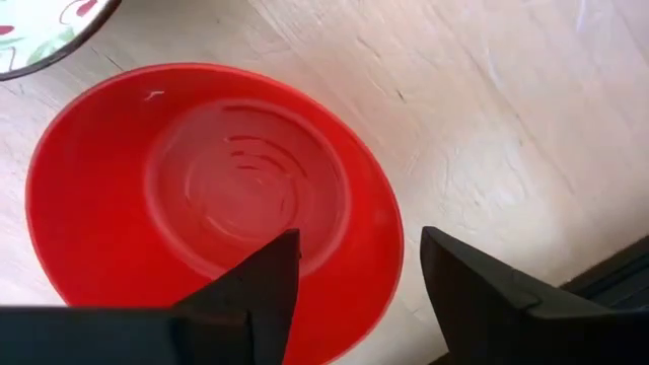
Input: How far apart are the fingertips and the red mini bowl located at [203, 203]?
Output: 7.7 cm
